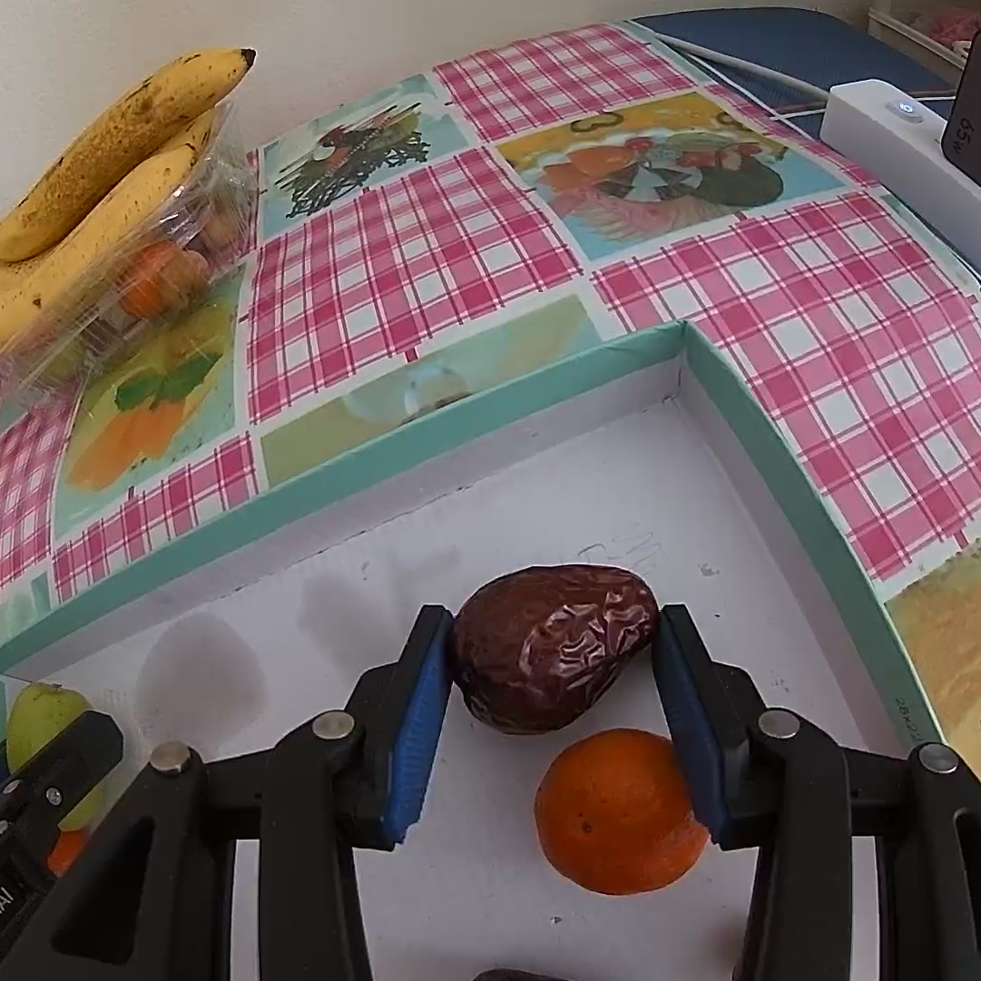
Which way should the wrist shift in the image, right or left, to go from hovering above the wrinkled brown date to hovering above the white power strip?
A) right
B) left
A
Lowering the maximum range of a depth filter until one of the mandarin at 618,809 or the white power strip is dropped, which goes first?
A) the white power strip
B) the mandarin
A
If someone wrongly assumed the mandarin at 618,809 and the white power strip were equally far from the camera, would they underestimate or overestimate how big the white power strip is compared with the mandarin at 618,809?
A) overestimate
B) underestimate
B
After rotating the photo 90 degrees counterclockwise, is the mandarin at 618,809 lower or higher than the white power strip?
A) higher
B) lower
B
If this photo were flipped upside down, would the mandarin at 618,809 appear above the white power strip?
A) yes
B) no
A
